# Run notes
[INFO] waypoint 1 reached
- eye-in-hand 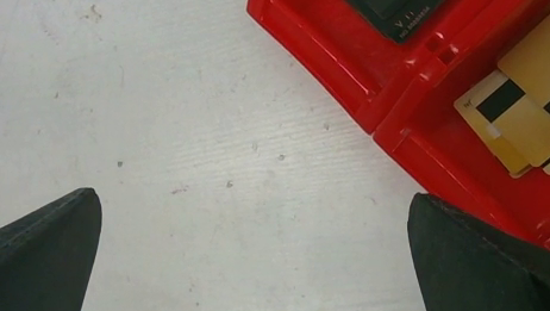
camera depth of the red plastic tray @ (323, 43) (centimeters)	31
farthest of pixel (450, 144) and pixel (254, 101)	pixel (254, 101)
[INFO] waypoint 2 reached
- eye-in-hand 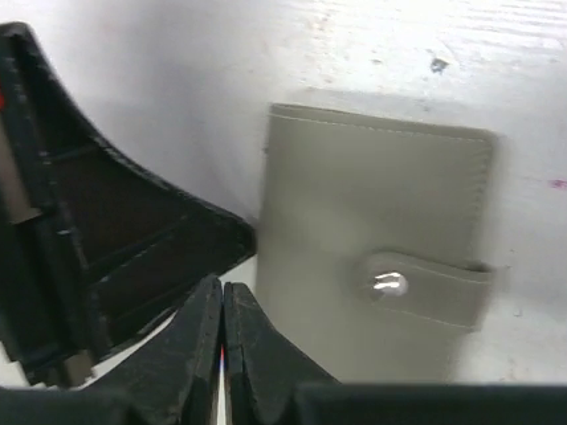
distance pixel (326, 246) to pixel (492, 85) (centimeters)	8
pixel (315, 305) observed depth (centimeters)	23
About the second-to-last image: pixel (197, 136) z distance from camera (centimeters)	38
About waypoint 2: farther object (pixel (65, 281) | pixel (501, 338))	pixel (501, 338)
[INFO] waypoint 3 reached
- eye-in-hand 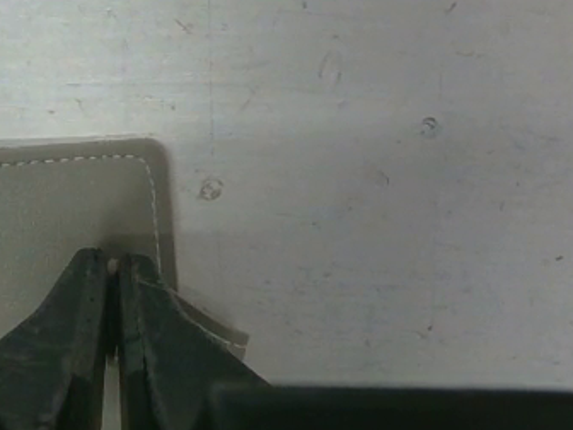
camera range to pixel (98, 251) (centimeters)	14
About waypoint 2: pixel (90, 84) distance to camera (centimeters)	25
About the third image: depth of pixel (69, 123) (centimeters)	15
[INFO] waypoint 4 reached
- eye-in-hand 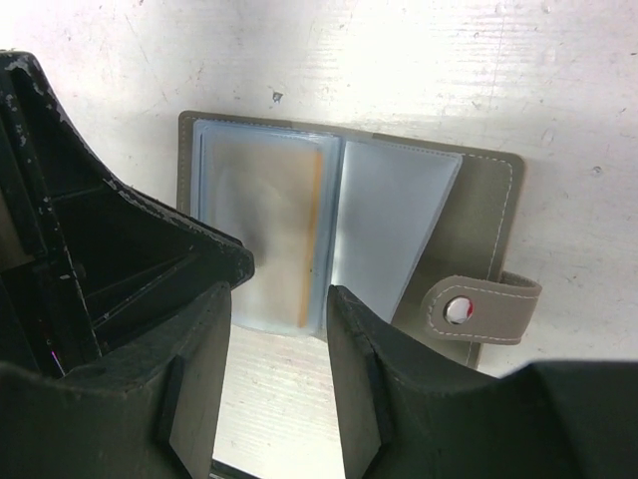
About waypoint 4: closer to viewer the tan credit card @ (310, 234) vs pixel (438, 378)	pixel (438, 378)
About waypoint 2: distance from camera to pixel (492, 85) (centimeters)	19
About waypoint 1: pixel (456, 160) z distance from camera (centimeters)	32
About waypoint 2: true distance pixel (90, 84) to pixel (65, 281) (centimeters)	13
